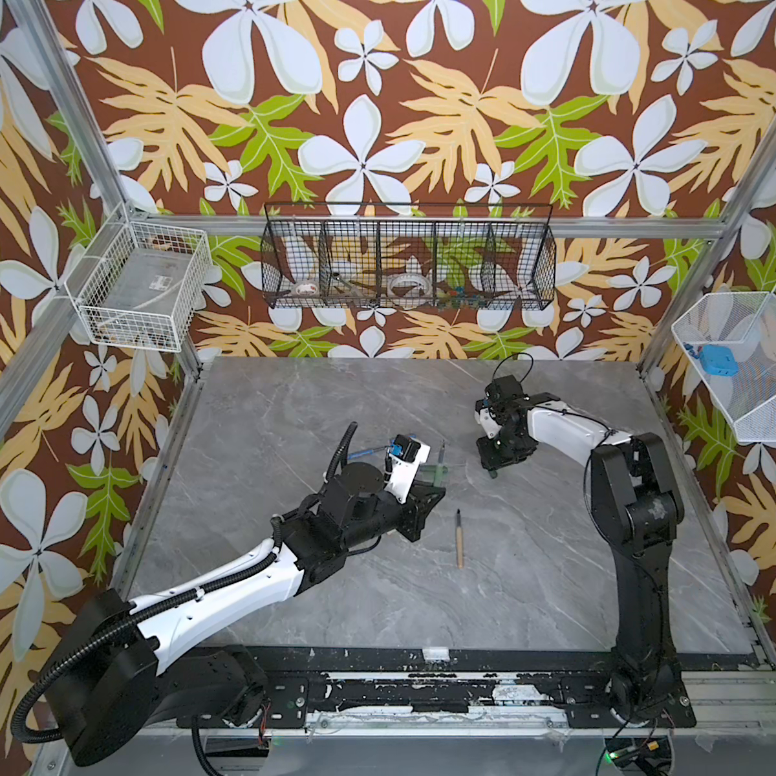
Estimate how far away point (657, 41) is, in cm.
73.0
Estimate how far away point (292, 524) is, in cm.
60.3
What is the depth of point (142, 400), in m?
1.036
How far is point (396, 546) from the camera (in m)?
0.922
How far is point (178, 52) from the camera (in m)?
0.741
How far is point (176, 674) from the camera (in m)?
0.530
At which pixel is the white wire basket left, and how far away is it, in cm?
(140, 285), 87.4 cm
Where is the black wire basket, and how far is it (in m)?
(326, 255), 0.986 m
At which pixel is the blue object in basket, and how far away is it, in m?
(719, 360), 0.872 m
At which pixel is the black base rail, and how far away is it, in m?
(313, 688), 0.774 m
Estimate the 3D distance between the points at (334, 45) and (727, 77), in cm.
63.5
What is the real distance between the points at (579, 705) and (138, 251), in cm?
114.7
